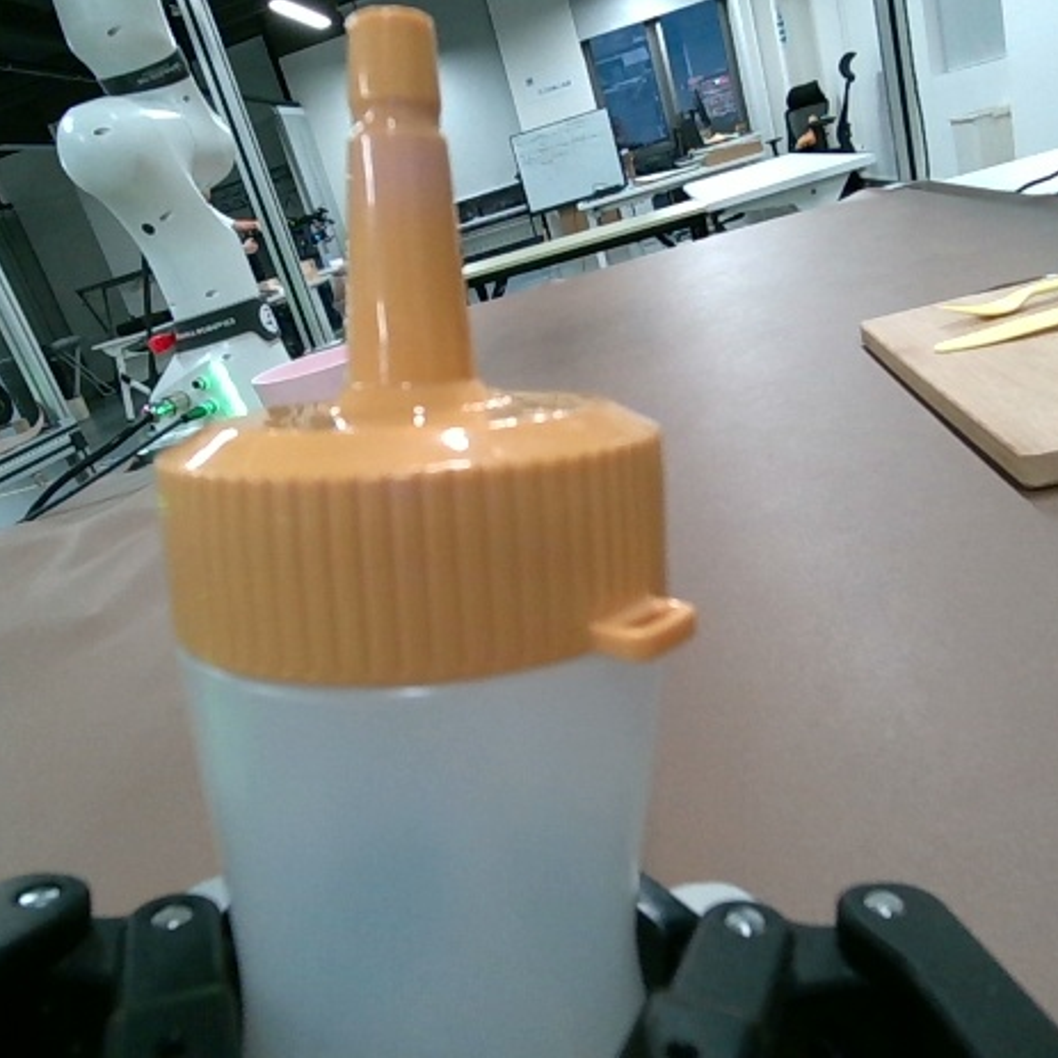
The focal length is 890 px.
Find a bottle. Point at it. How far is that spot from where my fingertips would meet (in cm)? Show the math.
Where the fingertips would meet: at (489, 835), depth ≈ 16.4 cm
Bottle: at (417, 647), depth ≈ 8.0 cm
Forward = object depth - fingertip depth = 8.0 - 16.4 = -8.4 cm
Right of the fingertips ≈ -0.1 cm
Down from the fingertips ≈ -4.8 cm
Straight-line distance = √(forward² + right² + down²) = √((-8.4)² + (-0.1)² + (-4.8)²) = 9.7 cm
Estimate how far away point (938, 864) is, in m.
0.215
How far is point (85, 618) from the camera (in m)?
0.585
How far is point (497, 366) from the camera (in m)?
1.020
